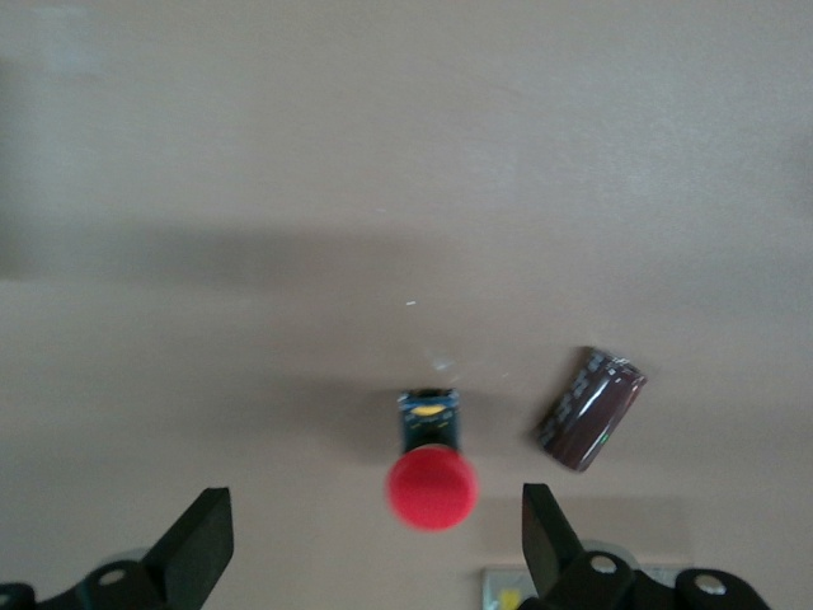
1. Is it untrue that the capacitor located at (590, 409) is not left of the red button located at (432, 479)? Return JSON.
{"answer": "no"}
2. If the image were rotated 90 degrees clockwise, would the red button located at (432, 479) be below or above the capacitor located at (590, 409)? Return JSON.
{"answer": "above"}
